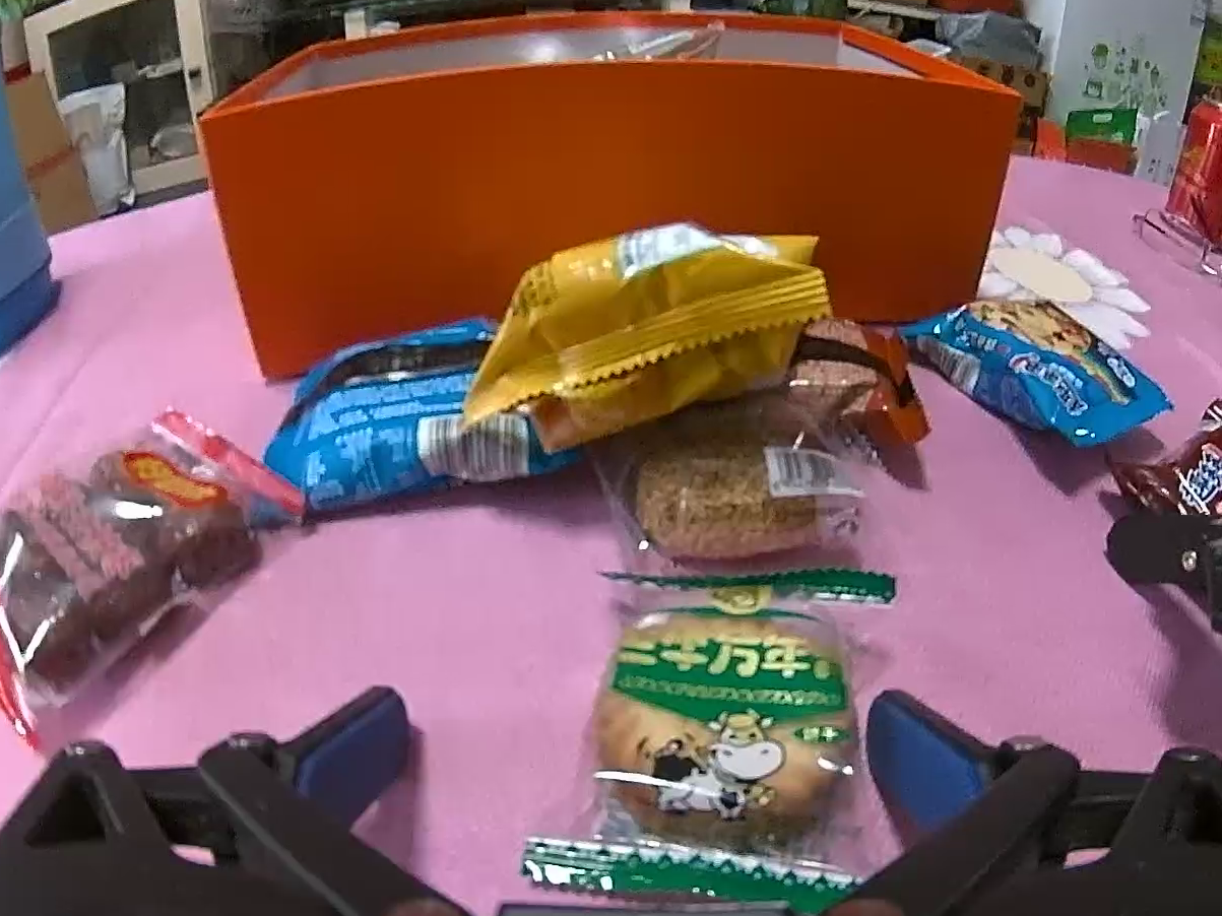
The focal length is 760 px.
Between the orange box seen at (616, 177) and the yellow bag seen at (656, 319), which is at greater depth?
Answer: Looks like the orange box.
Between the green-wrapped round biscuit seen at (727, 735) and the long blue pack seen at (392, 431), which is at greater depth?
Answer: Looks like the long blue pack.
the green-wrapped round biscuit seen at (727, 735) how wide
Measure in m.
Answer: About 0.052 meters across.
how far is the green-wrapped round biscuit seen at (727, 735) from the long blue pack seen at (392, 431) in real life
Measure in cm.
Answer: About 12.0 centimeters apart.
